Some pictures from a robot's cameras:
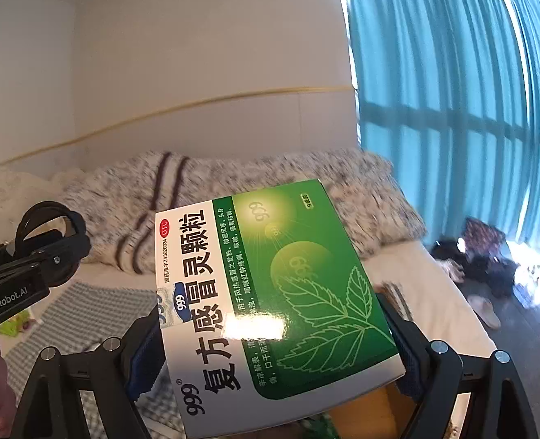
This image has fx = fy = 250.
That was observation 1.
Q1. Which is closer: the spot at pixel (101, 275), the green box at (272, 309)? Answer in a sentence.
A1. The green box at (272, 309) is closer to the camera.

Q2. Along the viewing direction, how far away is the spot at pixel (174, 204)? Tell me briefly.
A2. Roughly 107.5 cm.

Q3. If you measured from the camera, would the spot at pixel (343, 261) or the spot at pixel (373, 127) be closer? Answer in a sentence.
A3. Pretty sure it's the spot at pixel (343, 261).

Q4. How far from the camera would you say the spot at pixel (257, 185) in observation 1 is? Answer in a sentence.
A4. It's 102.9 cm away.

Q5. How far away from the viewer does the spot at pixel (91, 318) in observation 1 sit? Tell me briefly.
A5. Looks like 56.8 cm.

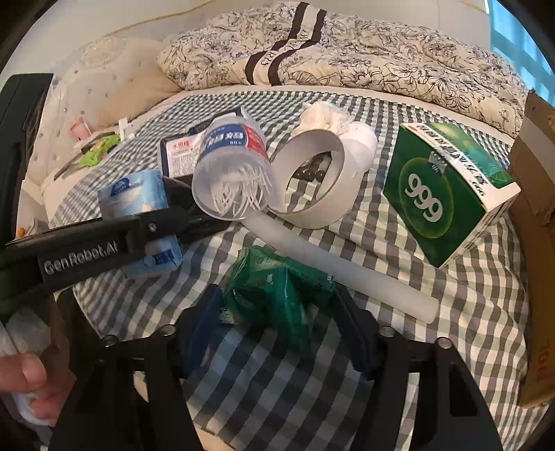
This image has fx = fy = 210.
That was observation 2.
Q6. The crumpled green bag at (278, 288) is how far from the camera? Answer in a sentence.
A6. It's about 10.3 cm away.

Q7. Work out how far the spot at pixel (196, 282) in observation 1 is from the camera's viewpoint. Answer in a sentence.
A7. The depth is 8.8 cm.

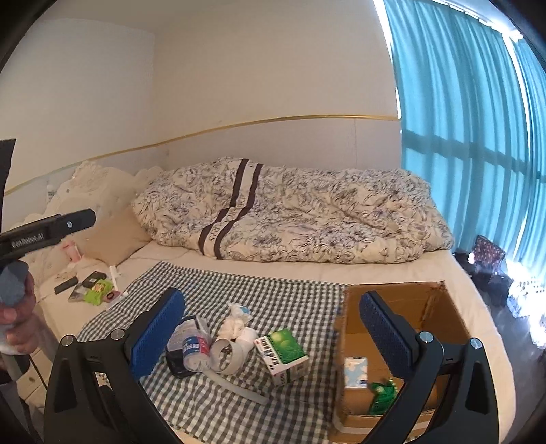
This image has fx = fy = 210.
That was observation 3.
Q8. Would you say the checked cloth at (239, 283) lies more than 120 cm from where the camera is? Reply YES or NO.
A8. NO

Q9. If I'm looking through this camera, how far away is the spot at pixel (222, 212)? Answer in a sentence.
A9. The depth is 105.8 cm.

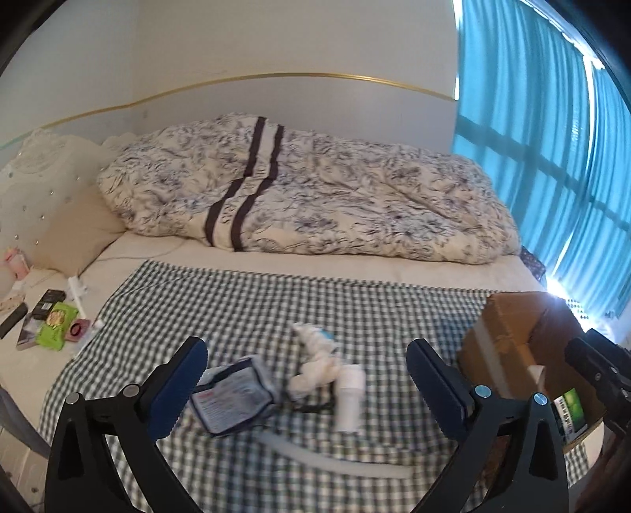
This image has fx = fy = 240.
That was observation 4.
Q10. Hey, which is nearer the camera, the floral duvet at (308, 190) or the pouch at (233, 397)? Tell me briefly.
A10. The pouch, I think.

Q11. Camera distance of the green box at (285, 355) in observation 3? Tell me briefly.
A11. About 34.3 cm.

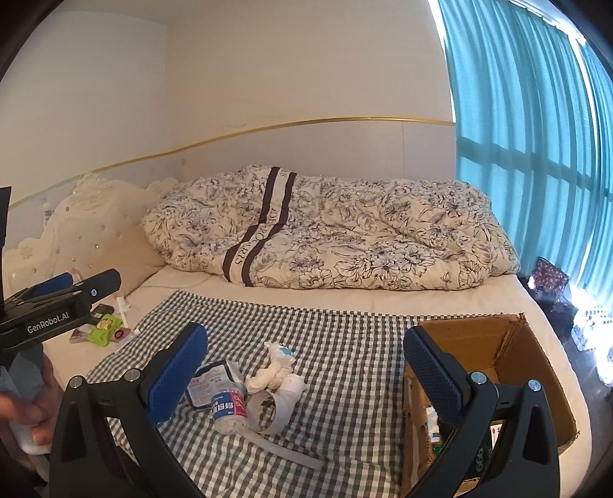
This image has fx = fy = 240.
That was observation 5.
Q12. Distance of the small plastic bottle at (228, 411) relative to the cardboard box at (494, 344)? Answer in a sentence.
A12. My estimate is 49.3 cm.

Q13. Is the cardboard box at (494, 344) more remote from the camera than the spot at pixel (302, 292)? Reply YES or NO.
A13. NO

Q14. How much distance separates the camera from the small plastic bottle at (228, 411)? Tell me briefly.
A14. Maybe 31.0 cm.

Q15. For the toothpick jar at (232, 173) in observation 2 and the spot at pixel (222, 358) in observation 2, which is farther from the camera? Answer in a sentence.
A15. It's the toothpick jar at (232, 173) in observation 2.

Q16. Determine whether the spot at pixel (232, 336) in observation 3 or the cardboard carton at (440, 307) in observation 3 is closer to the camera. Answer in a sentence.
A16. I'd say the cardboard carton at (440, 307) in observation 3.

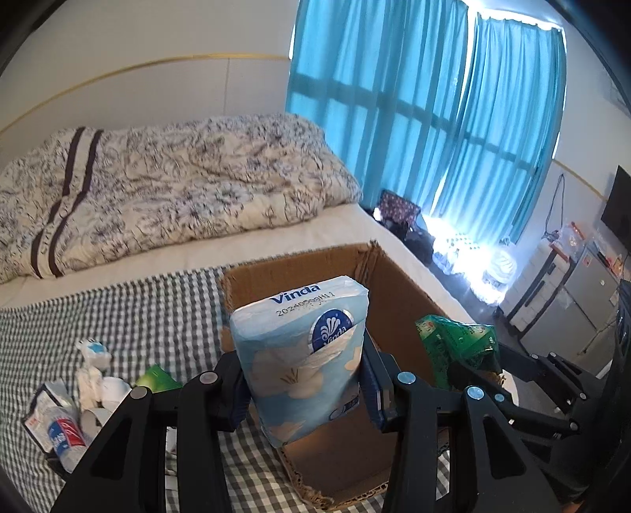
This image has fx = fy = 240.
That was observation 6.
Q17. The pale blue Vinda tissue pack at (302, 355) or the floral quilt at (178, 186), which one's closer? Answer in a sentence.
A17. Pretty sure it's the pale blue Vinda tissue pack.

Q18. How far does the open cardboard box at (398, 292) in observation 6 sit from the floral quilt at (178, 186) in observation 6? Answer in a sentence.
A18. It's about 67.9 cm.

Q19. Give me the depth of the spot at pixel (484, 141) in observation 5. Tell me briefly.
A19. Roughly 103.8 cm from the viewpoint.

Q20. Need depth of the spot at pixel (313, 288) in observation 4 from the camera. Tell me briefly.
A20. Looks like 53.3 cm.

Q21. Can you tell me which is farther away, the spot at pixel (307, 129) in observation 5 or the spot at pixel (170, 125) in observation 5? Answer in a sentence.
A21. It would be the spot at pixel (170, 125) in observation 5.

